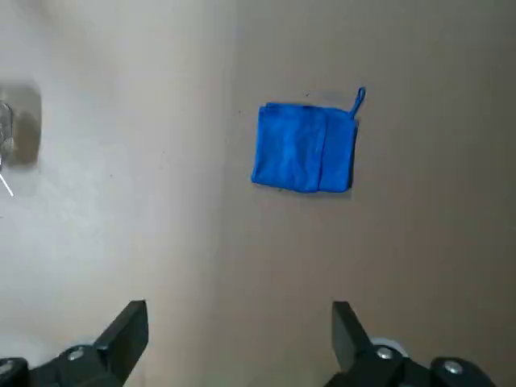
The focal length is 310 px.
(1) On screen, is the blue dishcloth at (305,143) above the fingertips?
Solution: yes
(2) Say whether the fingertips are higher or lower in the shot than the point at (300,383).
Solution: higher
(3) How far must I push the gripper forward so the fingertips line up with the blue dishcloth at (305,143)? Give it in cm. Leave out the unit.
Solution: 41.3
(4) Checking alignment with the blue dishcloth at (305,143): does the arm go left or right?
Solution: right
